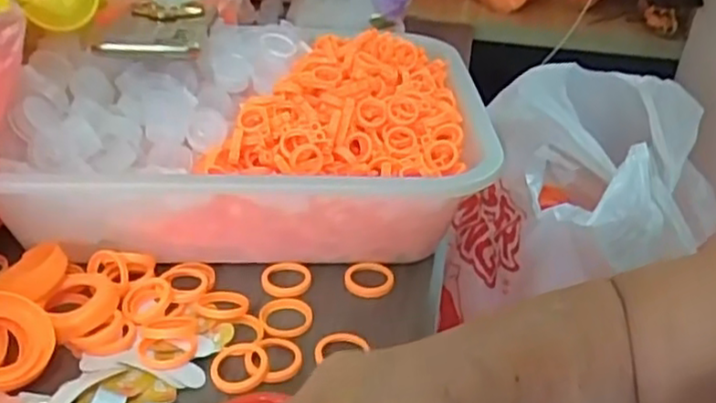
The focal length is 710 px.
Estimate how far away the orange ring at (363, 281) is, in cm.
51.6
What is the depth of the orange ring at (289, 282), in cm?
50.8
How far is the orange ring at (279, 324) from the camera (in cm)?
47.7
